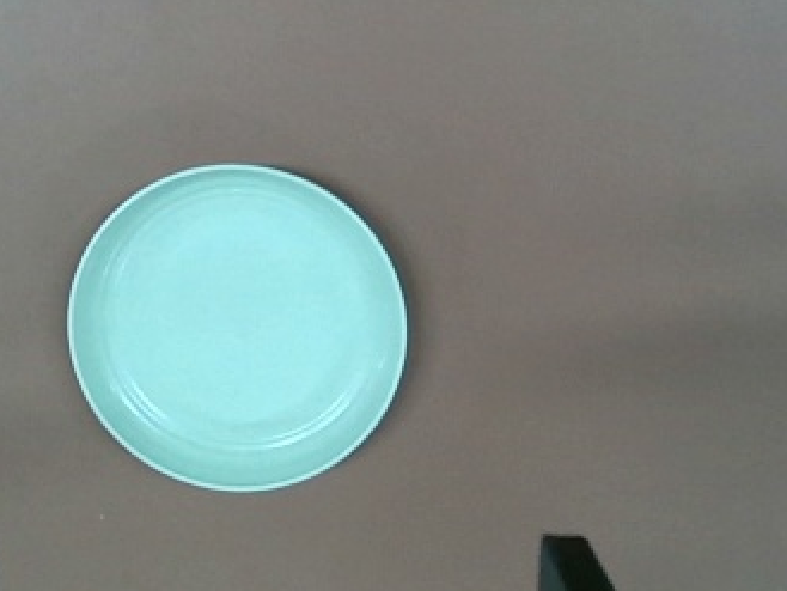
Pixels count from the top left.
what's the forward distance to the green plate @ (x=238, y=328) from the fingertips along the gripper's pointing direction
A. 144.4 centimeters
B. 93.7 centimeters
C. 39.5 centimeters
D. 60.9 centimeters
C. 39.5 centimeters
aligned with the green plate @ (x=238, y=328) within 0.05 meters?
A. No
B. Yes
A. No
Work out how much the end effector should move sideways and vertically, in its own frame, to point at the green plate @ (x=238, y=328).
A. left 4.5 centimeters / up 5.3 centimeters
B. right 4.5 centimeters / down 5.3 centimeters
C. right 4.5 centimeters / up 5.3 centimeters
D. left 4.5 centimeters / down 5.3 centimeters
D. left 4.5 centimeters / down 5.3 centimeters
